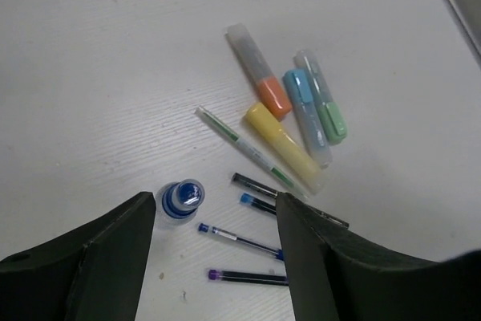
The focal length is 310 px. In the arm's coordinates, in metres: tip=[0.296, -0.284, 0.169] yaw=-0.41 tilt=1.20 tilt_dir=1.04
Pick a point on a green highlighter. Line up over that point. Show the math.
Green highlighter: at (333, 125)
Going straight down, the gripper lands at: (199, 208)
Offset right in the picture ≈ 0.177 m
Offset up in the picture ≈ 0.119 m
Picture right, in the arm's axes = (cos(yaw), sin(yaw)) = (cos(-0.41), sin(-0.41)) = (0.917, -0.399)
Picture up, in the arm's axes = (-sin(yaw), cos(yaw)) = (0.399, 0.917)
Move = offset right * picture right + offset up * picture up = 0.177 * (0.917, -0.399) + 0.119 * (0.399, 0.917) = (0.210, 0.038) m
Goal = tip + move = (0.296, -0.284) + (0.210, 0.038) = (0.506, -0.246) m
Distance to move = sqrt(0.210^2 + 0.038^2) = 0.213 m
Lined up before the move (within 0.02 m)? 0.213 >= 0.02, so no
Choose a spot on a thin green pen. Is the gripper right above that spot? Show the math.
Thin green pen: at (209, 119)
Going straight down, the gripper lands at: (199, 208)
Offset right in the picture ≈ 0.033 m
Offset up in the picture ≈ 0.112 m
Picture right, in the arm's axes = (cos(yaw), sin(yaw)) = (cos(-0.41), sin(-0.41)) = (0.917, -0.399)
Picture up, in the arm's axes = (-sin(yaw), cos(yaw)) = (0.399, 0.917)
Move = offset right * picture right + offset up * picture up = 0.033 * (0.917, -0.399) + 0.112 * (0.399, 0.917) = (0.075, 0.090) m
Goal = tip + move = (0.296, -0.284) + (0.075, 0.090) = (0.371, -0.194) m
Distance to move = sqrt(0.075^2 + 0.090^2) = 0.117 m
Lined up (within 0.02 m)? 0.117 >= 0.02, so no
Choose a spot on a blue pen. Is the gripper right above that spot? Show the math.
Blue pen: at (294, 79)
Going straight down, the gripper lands at: (199, 208)
Offset right in the picture ≈ 0.130 m
Offset up in the picture ≈ 0.170 m
Picture right, in the arm's axes = (cos(yaw), sin(yaw)) = (cos(-0.41), sin(-0.41)) = (0.917, -0.399)
Picture up, in the arm's axes = (-sin(yaw), cos(yaw)) = (0.399, 0.917)
Move = offset right * picture right + offset up * picture up = 0.130 * (0.917, -0.399) + 0.170 * (0.399, 0.917) = (0.187, 0.104) m
Goal = tip + move = (0.296, -0.284) + (0.187, 0.104) = (0.483, -0.180) m
Distance to move = sqrt(0.187^2 + 0.104^2) = 0.214 m
Lined up (within 0.02 m)? 0.214 >= 0.02, so no
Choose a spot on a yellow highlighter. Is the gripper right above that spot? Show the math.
Yellow highlighter: at (259, 115)
Going straight down, the gripper lands at: (199, 208)
Offset right in the picture ≈ 0.084 m
Offset up in the picture ≈ 0.117 m
Picture right, in the arm's axes = (cos(yaw), sin(yaw)) = (cos(-0.41), sin(-0.41)) = (0.917, -0.399)
Picture up, in the arm's axes = (-sin(yaw), cos(yaw)) = (0.399, 0.917)
Move = offset right * picture right + offset up * picture up = 0.084 * (0.917, -0.399) + 0.117 * (0.399, 0.917) = (0.124, 0.074) m
Goal = tip + move = (0.296, -0.284) + (0.124, 0.074) = (0.420, -0.210) m
Distance to move = sqrt(0.124^2 + 0.074^2) = 0.144 m
Lined up (within 0.02 m)? 0.144 >= 0.02, so no
